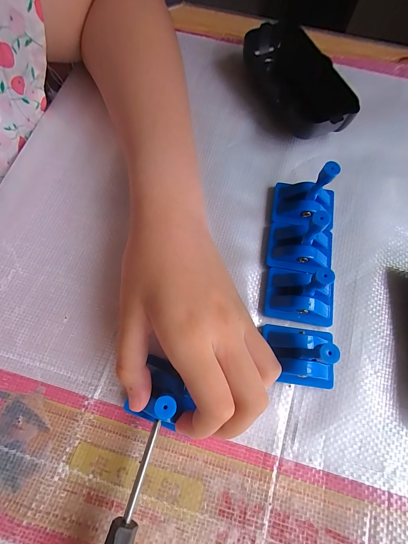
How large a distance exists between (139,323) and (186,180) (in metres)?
0.092

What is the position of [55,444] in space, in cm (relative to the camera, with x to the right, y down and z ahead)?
(-8.4, 9.8, 14.5)

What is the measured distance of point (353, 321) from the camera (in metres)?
0.172

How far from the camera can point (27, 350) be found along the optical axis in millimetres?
161

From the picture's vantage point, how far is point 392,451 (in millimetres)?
146

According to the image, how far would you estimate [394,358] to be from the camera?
0.538ft

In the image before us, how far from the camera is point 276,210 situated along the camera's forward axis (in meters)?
0.195

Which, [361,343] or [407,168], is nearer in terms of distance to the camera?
[361,343]

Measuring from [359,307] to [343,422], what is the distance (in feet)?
0.239

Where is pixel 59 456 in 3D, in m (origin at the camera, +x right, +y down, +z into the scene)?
(-0.081, 0.104, 0.142)

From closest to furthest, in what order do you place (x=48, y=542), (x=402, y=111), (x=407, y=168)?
(x=48, y=542) < (x=407, y=168) < (x=402, y=111)

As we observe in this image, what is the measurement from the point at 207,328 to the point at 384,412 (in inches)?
4.87

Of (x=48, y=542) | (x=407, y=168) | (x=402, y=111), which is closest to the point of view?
(x=48, y=542)

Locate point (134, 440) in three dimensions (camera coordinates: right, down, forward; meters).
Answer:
(-0.040, 0.097, 0.146)

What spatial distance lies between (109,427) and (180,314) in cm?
8.7

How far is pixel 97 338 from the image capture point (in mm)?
165

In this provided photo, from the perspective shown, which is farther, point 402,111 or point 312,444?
point 402,111

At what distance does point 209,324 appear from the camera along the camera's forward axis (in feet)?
0.413

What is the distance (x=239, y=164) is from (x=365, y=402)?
18.8 cm

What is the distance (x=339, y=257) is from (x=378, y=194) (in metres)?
0.065

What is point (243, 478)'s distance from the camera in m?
0.141

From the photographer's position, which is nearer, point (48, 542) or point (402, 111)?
point (48, 542)

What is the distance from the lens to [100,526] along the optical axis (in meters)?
0.132
